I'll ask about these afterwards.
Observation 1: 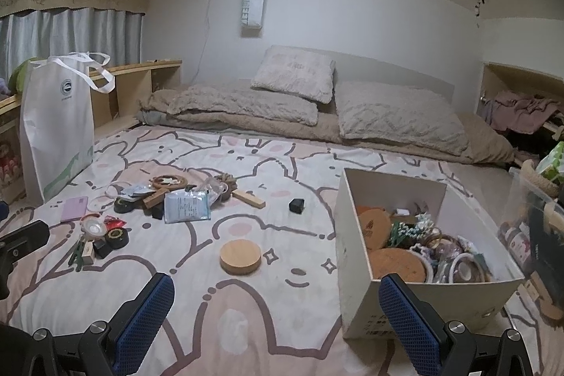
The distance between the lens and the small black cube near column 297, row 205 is 511 mm.
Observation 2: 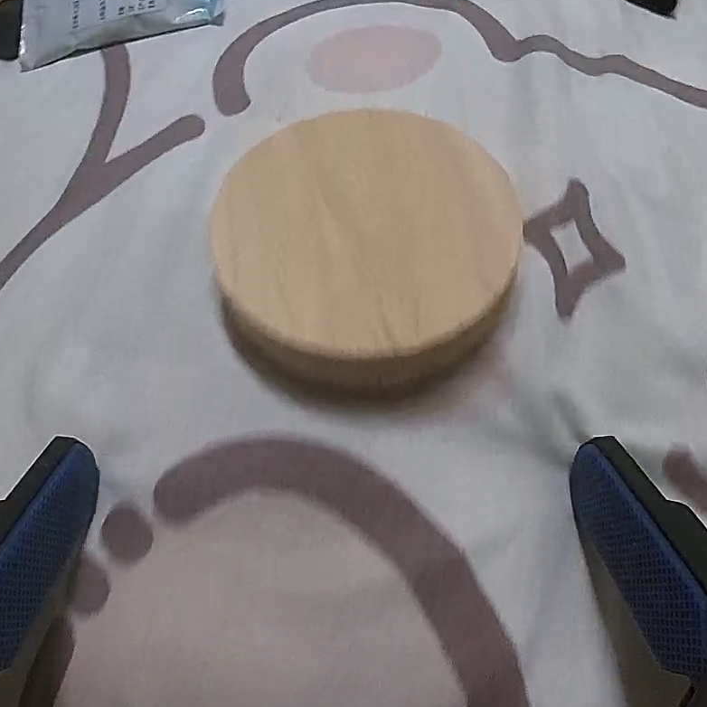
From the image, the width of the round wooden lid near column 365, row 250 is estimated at 65 mm.
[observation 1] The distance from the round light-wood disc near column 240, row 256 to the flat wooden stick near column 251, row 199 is 186 mm.
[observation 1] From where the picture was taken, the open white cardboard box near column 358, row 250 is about 275 mm away.
